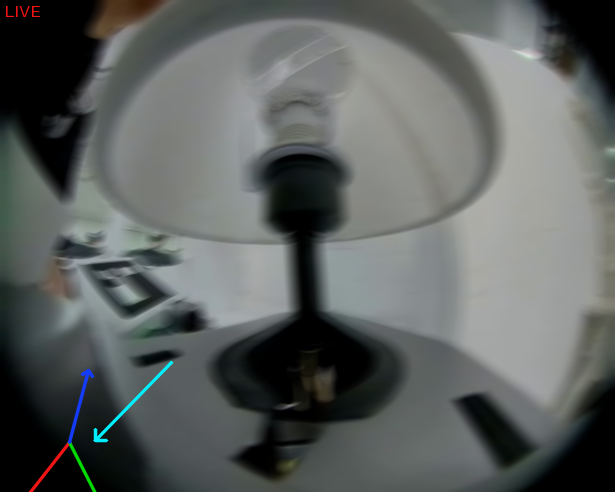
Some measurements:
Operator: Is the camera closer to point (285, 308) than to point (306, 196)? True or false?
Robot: false
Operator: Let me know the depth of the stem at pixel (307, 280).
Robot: It's 9.3 cm away.
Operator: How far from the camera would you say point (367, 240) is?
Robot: It's 40.1 cm away.
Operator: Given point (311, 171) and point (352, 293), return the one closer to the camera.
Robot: Point (311, 171) is nearer the lens.
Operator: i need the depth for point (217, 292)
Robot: It's 54.1 cm away.
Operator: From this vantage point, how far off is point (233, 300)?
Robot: Somewhere near 60.7 cm.
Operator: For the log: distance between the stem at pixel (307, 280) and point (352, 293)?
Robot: Around 36.4 cm, point to point.
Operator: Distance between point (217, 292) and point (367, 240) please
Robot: Looks like 62.0 cm.
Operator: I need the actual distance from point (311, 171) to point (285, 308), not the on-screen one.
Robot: I'd say 53.5 cm.
